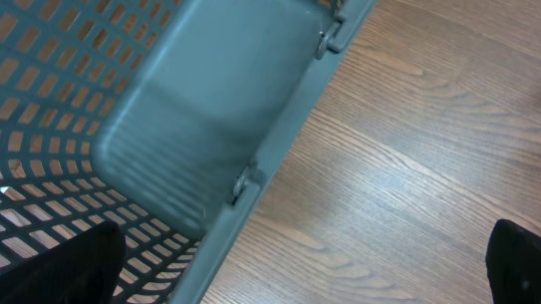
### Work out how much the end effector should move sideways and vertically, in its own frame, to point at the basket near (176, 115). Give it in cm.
17.2 cm to the left; 11.7 cm down

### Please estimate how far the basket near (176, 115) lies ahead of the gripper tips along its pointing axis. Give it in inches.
Roughly 13.8 in

